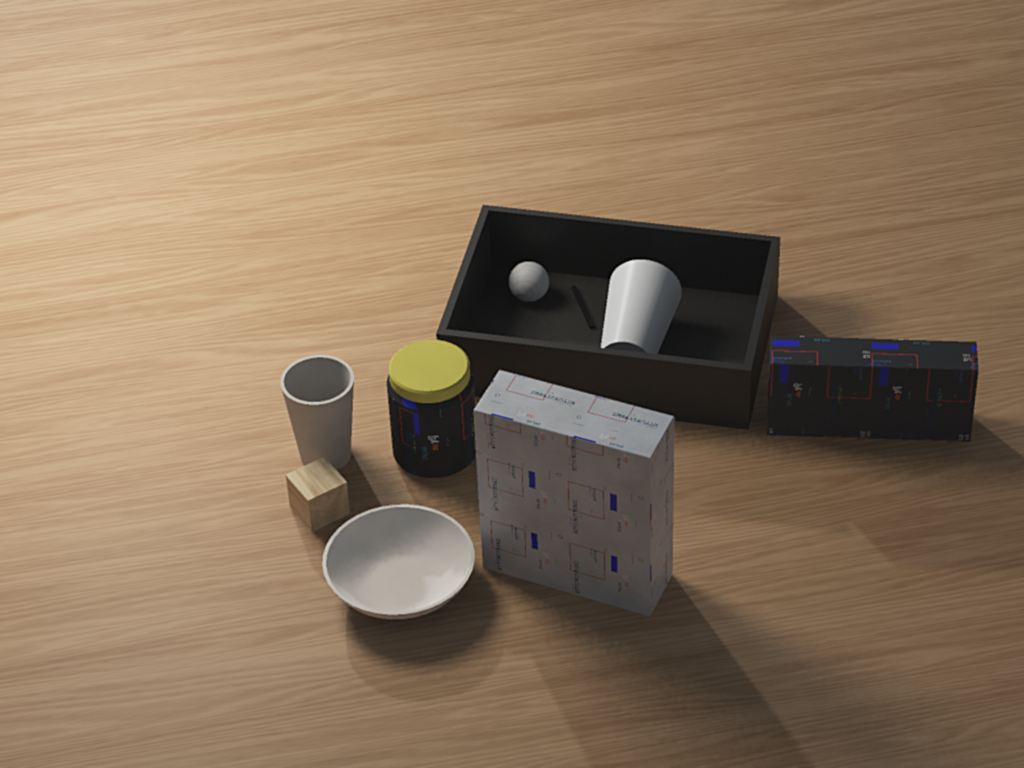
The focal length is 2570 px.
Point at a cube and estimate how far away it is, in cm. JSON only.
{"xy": [318, 494], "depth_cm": 232.5}
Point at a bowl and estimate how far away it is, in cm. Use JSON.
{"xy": [398, 561], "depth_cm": 231.0}
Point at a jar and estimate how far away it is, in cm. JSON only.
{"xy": [431, 409], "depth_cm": 232.9}
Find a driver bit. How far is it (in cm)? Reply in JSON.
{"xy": [582, 307], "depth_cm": 255.5}
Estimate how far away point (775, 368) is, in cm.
236.3
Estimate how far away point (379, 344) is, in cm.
253.7
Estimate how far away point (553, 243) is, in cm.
257.9
